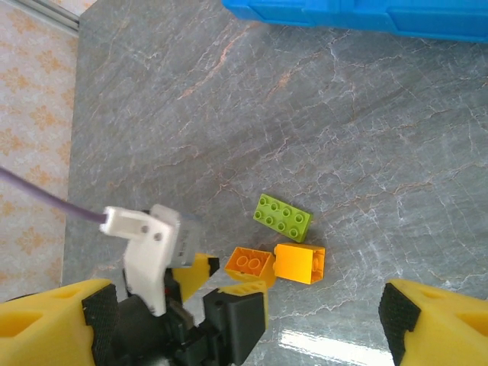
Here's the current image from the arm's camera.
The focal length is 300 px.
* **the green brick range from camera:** 32.3cm.
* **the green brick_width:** 3.1cm.
